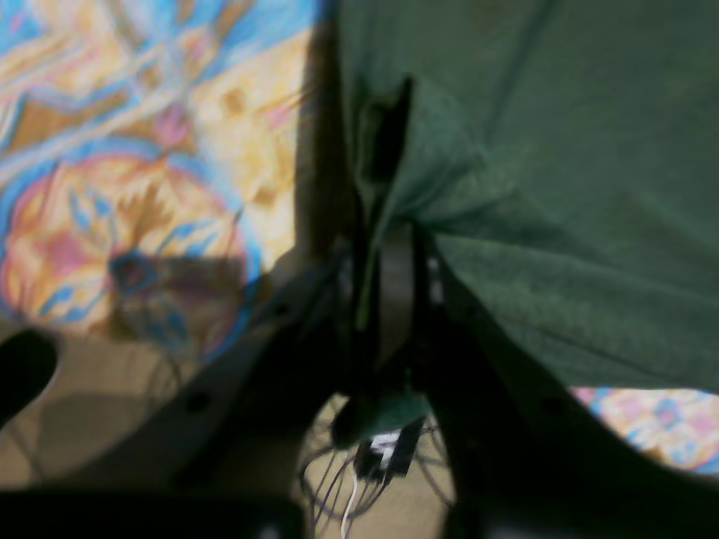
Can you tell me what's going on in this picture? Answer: A dark gripper is pinching a piece of plain cloth above a colourful patterned cloth, with some cables on the floor below.
Measure how far the spot at <13, 138> and the spot at <610, 188> are from each other. Answer: approx 20.7 cm
Tell me how far into the scene the spot at <517, 188> sits, measured from the camera. Answer: Approximately 14.3 cm.
The spot at <610, 188> — depth? Answer: 14.9 cm from the camera.
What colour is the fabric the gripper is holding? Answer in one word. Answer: Green
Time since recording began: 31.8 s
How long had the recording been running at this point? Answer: 31.8 seconds
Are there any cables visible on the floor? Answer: Yes, some thin cables are lying on the floor.
